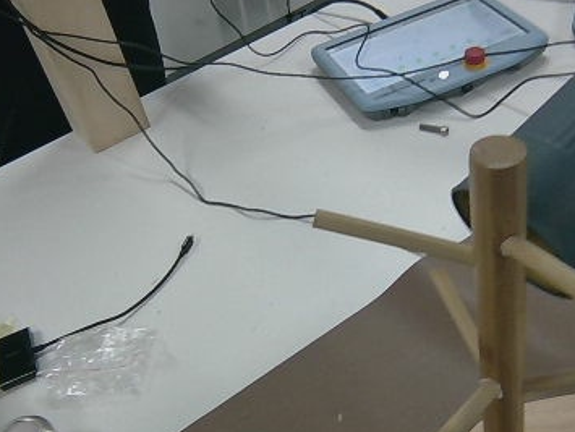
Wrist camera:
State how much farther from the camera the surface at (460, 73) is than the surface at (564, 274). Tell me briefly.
74.8 centimetres behind.
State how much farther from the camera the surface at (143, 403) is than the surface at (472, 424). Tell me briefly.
37.0 centimetres behind.
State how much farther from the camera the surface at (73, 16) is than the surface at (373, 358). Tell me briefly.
41.5 centimetres behind.
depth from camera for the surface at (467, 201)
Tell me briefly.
38.5 centimetres from the camera.
